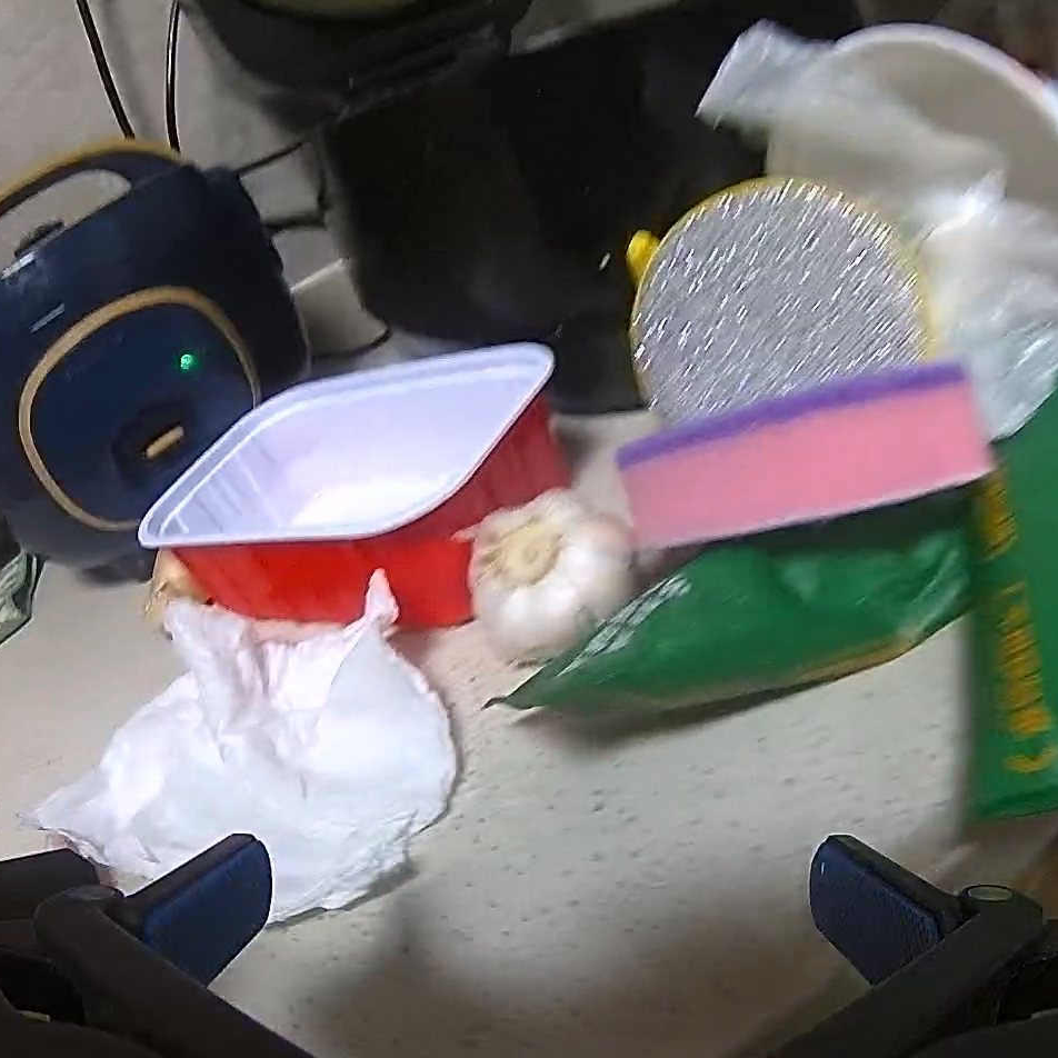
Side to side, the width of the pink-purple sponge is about 3.1 centimetres.
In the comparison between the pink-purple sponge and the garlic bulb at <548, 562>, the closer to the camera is the pink-purple sponge.
